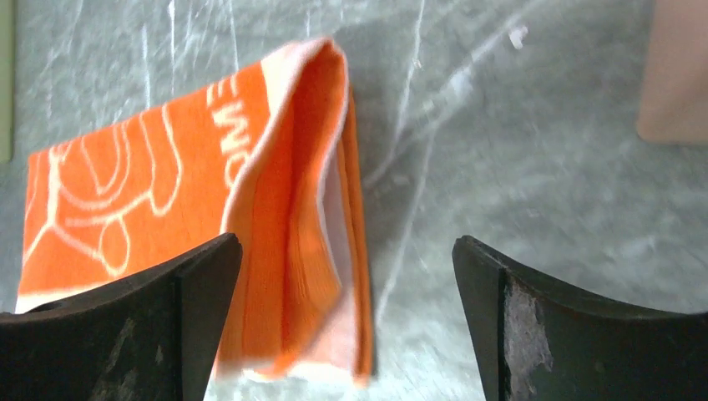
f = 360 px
1. How big is the sideways gap from the hand to the towel located at (232,160), and which way?
A. 7.4 cm to the right B. 7.4 cm to the left
B
2. I need the approach-axis distance from the fingertips to the towel located at (232,160).
A. 12.0 cm B. 8.0 cm C. 5.3 cm
B
